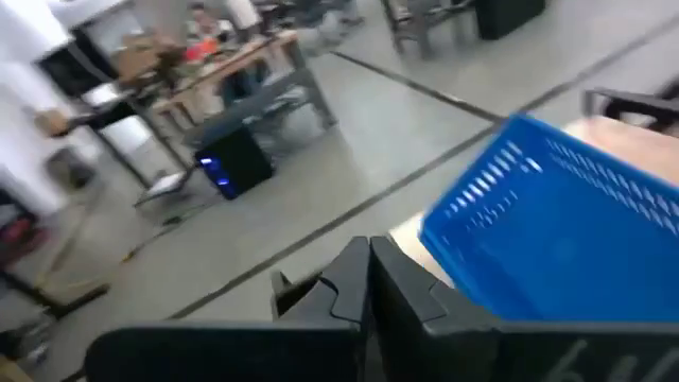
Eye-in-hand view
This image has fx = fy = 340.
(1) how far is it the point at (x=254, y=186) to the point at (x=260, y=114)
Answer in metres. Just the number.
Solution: 0.64
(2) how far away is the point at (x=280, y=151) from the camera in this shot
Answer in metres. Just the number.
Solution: 3.11
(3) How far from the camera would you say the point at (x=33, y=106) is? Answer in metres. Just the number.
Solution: 3.50
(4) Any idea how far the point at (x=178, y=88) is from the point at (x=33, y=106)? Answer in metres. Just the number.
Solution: 1.90
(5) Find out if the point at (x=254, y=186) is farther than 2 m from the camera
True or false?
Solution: true
